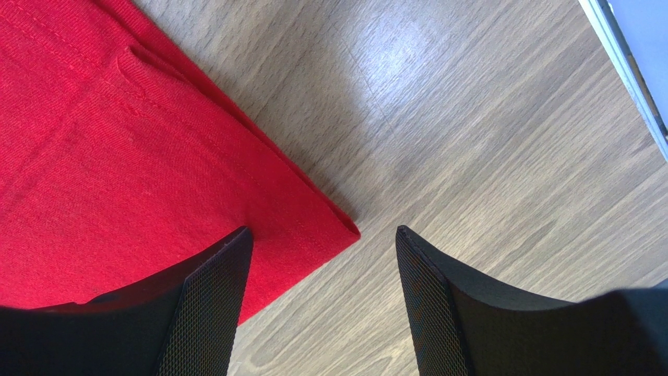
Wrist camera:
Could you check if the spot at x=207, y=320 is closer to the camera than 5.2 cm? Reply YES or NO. NO
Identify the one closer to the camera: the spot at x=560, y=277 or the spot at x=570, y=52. Going with the spot at x=570, y=52.
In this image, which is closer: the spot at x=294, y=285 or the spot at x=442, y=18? That would be the spot at x=442, y=18.
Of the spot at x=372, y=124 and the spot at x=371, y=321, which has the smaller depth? The spot at x=372, y=124, I think.
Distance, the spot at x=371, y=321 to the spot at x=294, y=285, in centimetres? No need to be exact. Roughly 6 cm.
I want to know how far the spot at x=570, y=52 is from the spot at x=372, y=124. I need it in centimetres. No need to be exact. It's about 9 cm.
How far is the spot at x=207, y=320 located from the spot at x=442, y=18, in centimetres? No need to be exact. Somewhere around 13 cm.
